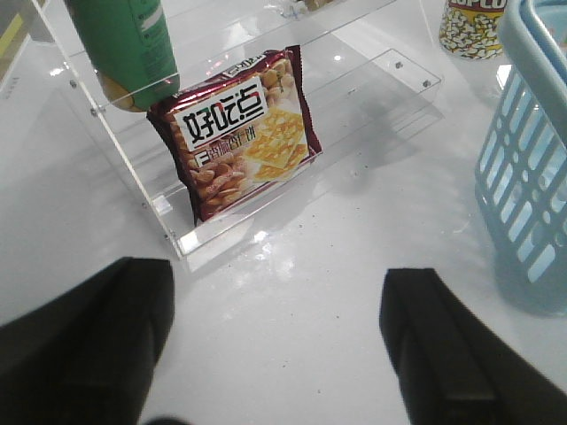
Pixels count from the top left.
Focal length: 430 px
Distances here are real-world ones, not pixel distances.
* **line length the point at 511,55 to the point at 257,298:** 269 millimeters
* **range to the point at 257,298:** 377 millimeters
* **the point at 404,328 ↔ the point at 143,208 distance:** 383 millimeters
* **depth to the point at 440,129:** 495 millimeters
* **Euclidean distance the point at 440,129 to the point at 155,356:** 461 millimeters
* **camera depth of the point at 511,55:** 298 millimeters
